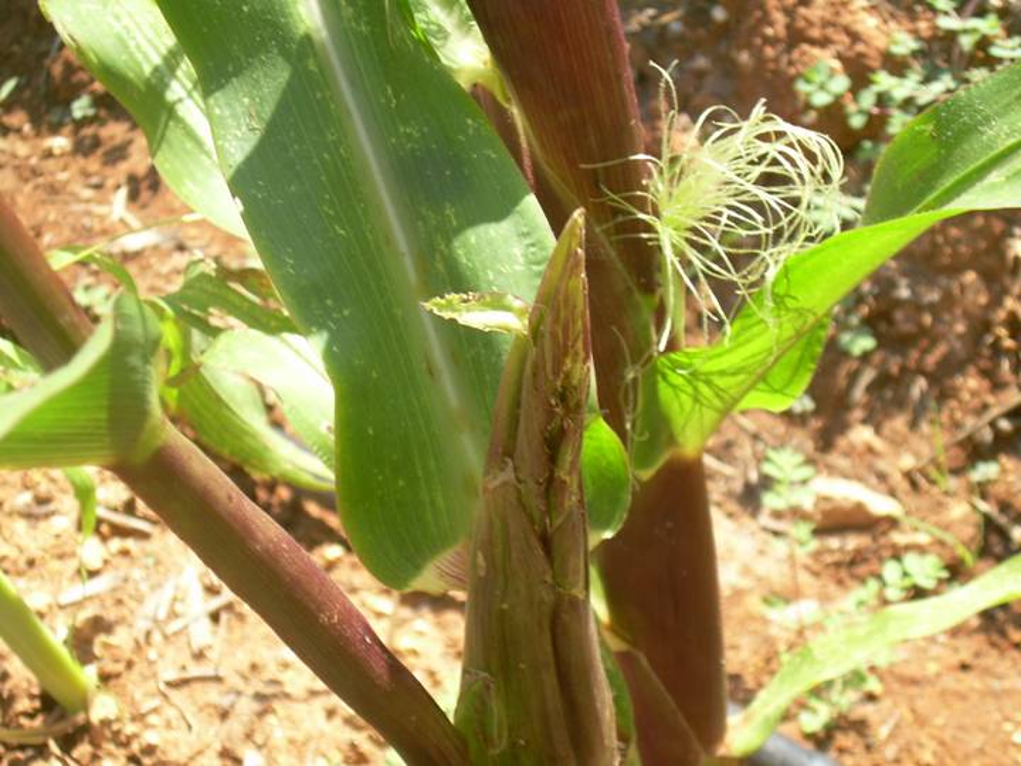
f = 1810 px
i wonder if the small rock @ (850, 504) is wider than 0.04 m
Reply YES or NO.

NO

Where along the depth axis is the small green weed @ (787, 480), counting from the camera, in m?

0.884 m

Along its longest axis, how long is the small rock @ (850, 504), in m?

0.043 m

